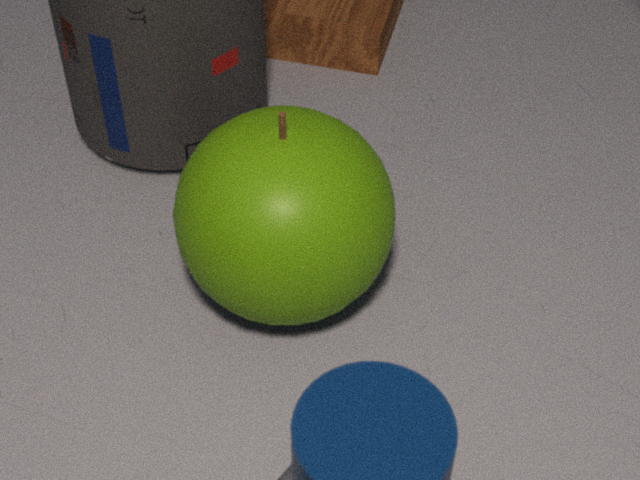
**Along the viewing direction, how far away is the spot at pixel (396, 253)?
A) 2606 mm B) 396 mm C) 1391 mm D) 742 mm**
B) 396 mm

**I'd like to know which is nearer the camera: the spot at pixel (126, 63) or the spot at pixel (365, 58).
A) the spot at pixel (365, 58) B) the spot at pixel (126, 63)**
B) the spot at pixel (126, 63)

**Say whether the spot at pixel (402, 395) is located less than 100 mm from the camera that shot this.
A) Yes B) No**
B) No

